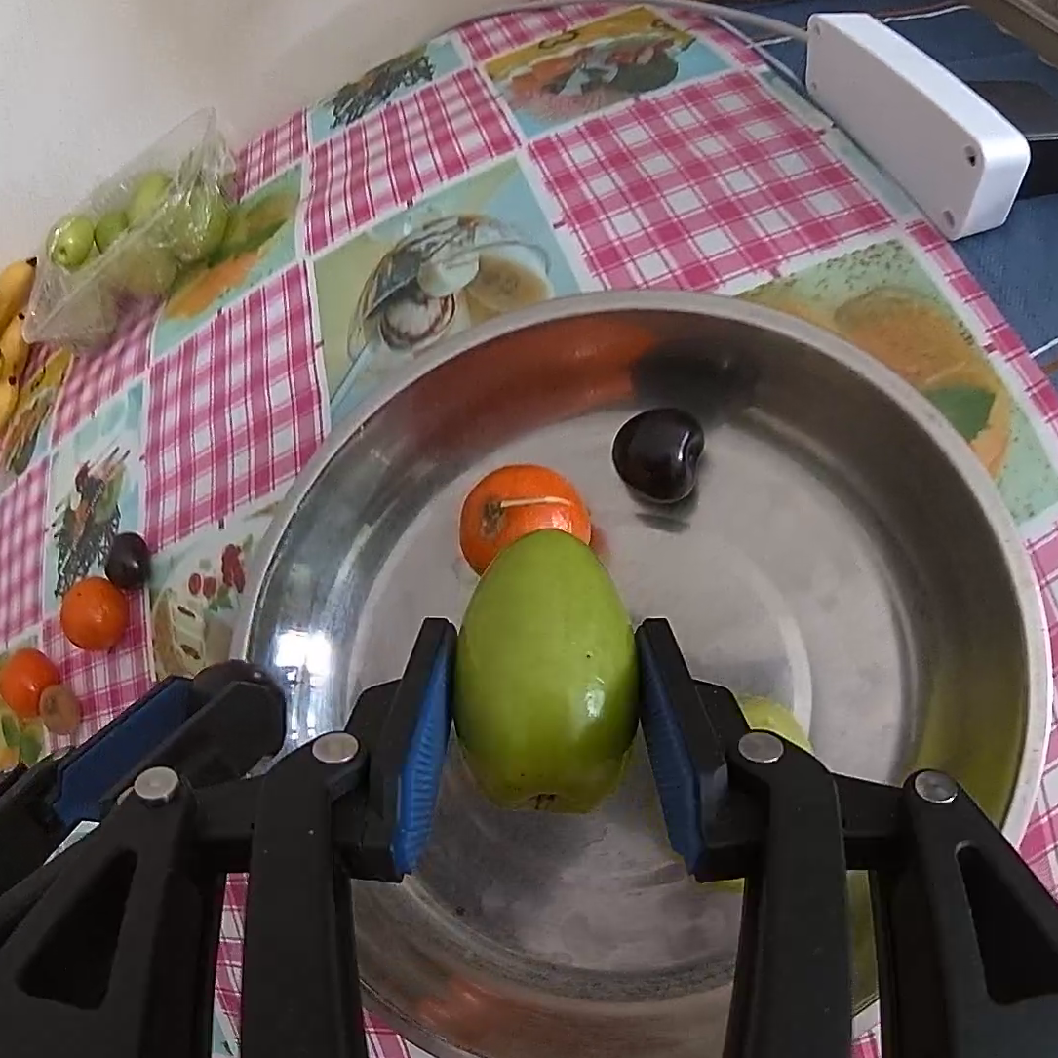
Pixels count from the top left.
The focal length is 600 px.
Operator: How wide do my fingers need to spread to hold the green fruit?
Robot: 0.033m
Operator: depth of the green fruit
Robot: 0.097m
